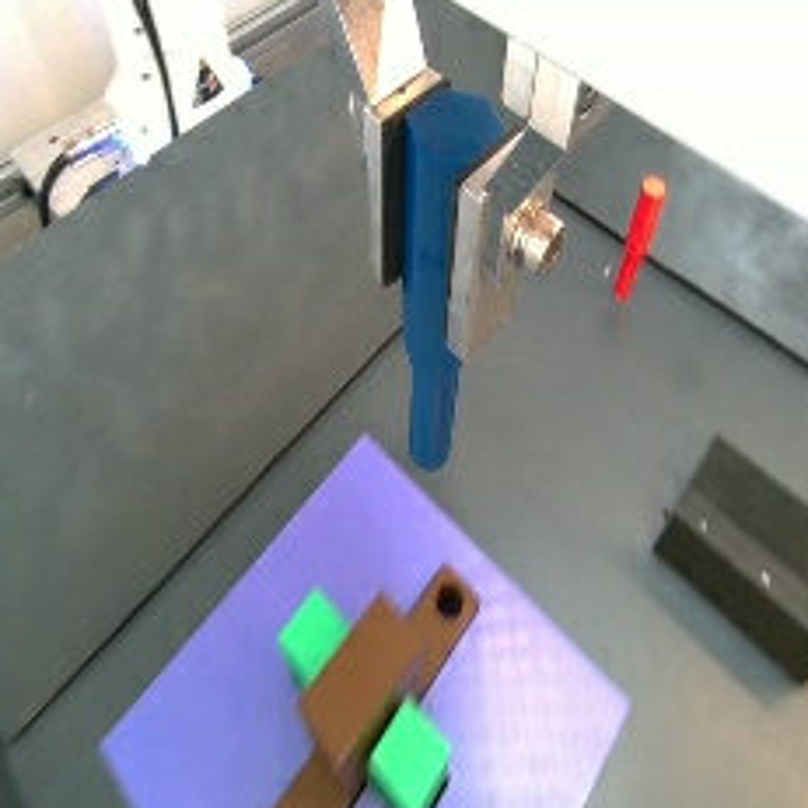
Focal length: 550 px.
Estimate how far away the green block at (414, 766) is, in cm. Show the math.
Real span ≈ 3.4 cm
Endpoints: (380, 746), (443, 784)
Apparent span = sqrt((443 - 380)^2 + (784 - 746)^2) = 74 px
Depth = focal length * real span / apparent span = 550 * 3.4 / 74 = 25.3 cm
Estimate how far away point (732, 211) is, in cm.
55.1
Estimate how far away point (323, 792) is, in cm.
30.7
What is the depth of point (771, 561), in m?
0.430
